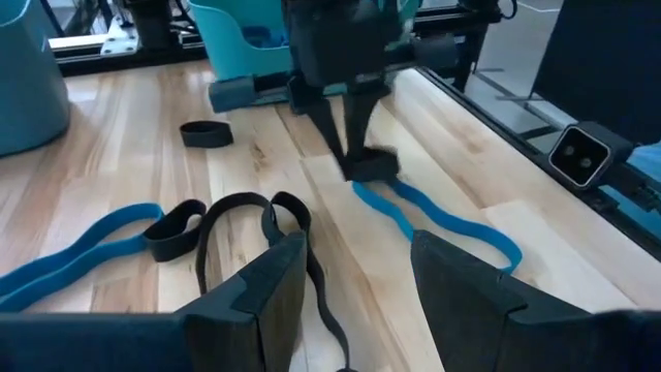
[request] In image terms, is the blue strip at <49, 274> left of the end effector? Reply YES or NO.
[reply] YES
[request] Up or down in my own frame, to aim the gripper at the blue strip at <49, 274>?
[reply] down
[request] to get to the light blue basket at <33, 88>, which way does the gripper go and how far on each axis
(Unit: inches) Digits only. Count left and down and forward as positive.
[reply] (12.2, -1.5, 9.7)
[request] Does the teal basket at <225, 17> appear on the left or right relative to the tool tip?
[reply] left
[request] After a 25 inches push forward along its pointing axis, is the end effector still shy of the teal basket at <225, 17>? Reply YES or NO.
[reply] NO
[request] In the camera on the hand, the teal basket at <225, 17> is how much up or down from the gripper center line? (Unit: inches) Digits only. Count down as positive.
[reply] -4.1
